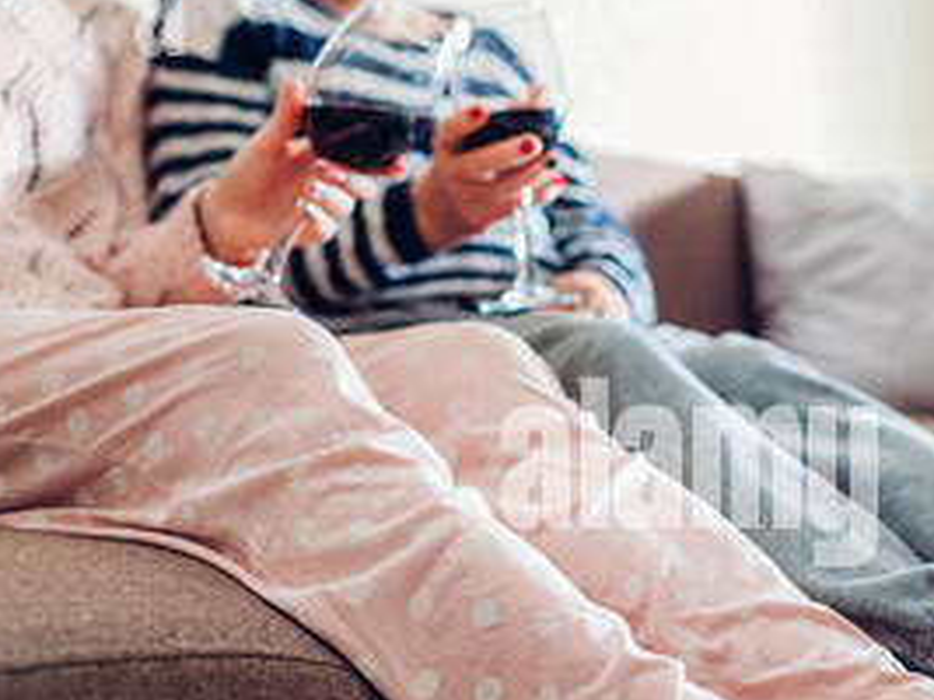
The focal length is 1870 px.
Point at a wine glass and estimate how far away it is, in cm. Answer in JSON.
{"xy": [515, 110], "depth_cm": 119.3}
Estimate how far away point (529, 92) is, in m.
1.205
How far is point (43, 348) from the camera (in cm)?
105.2
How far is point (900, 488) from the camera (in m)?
1.209
